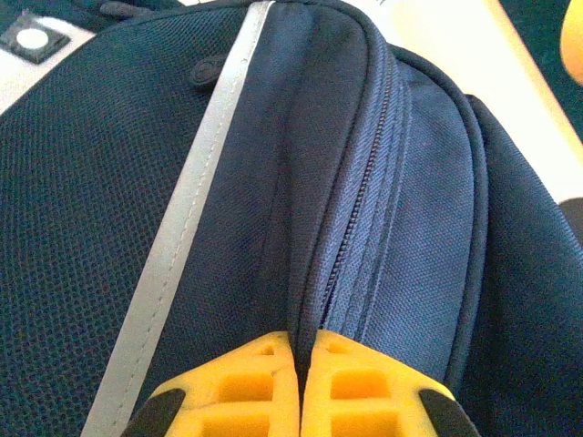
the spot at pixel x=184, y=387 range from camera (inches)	2.6
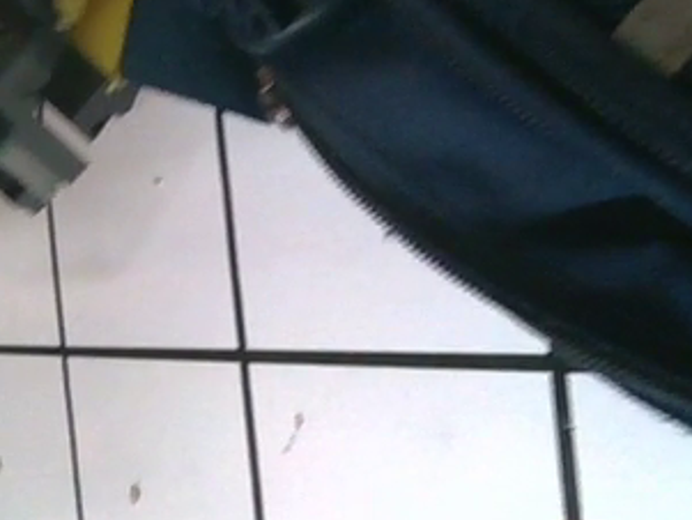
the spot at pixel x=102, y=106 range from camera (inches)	9.2
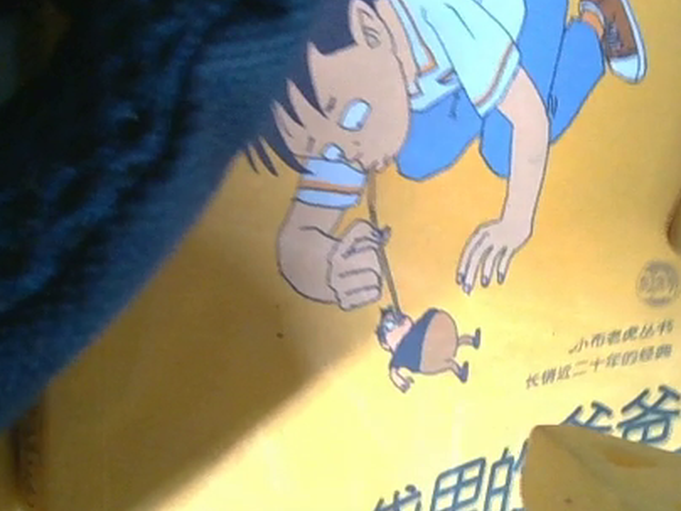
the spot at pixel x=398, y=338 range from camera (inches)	4.7
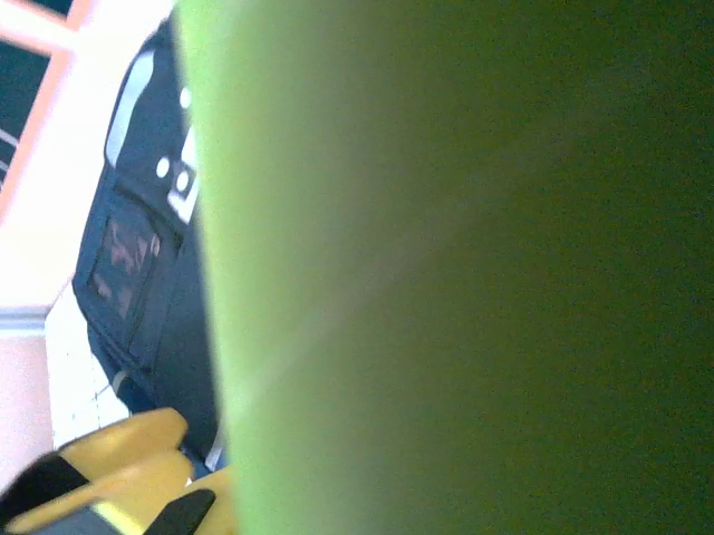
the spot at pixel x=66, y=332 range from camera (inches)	27.2
